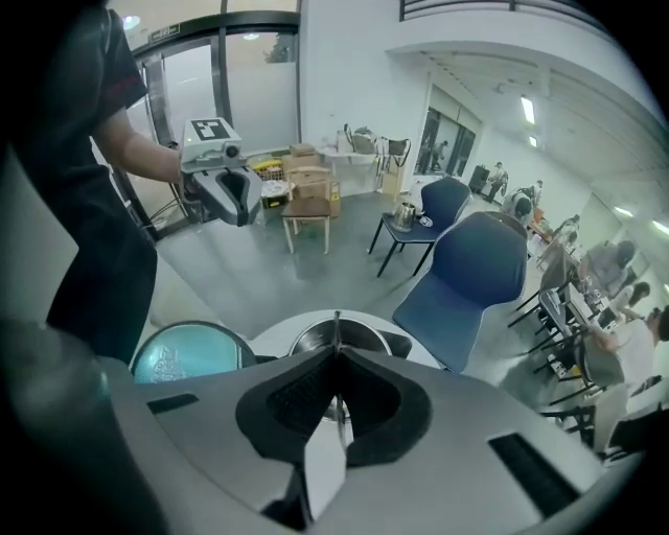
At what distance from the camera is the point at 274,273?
140.9 cm

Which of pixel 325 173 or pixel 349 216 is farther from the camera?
pixel 349 216

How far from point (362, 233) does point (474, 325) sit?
59.02 inches

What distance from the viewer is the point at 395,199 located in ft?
8.645

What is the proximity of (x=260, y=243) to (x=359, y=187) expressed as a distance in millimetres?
1968

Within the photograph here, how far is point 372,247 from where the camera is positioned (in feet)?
5.073

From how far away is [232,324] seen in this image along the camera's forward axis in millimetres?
1061

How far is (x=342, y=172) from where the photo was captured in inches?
89.31

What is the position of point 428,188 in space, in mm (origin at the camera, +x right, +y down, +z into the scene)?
(771, -693, 1144)

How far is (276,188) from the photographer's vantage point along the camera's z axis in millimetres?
1482

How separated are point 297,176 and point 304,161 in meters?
0.348

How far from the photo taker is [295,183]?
1.558m

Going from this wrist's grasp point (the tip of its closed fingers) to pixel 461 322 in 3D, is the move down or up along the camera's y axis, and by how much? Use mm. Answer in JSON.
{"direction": "down", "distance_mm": 199}

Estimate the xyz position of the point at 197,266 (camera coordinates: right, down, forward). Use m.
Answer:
(-1.543, -0.035, 1.403)

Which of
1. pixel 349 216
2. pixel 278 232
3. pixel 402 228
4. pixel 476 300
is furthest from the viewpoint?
pixel 349 216

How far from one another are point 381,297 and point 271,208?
2034 mm

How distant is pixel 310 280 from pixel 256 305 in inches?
19.82

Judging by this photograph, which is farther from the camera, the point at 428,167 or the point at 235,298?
the point at 428,167

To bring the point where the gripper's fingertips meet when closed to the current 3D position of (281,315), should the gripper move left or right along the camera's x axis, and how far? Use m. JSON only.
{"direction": "left", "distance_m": 0.418}

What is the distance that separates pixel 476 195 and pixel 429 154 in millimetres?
2306

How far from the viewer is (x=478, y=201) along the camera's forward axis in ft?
11.729

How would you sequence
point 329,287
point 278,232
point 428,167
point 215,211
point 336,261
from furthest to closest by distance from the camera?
point 428,167
point 278,232
point 336,261
point 329,287
point 215,211

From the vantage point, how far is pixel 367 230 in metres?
1.923

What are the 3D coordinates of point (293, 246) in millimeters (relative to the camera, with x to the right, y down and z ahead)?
(-474, -260, 1657)

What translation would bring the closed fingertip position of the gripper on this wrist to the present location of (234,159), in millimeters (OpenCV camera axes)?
(-142, -214, 71)

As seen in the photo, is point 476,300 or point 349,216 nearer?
point 476,300

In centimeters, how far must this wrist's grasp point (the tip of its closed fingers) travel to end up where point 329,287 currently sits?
123.1
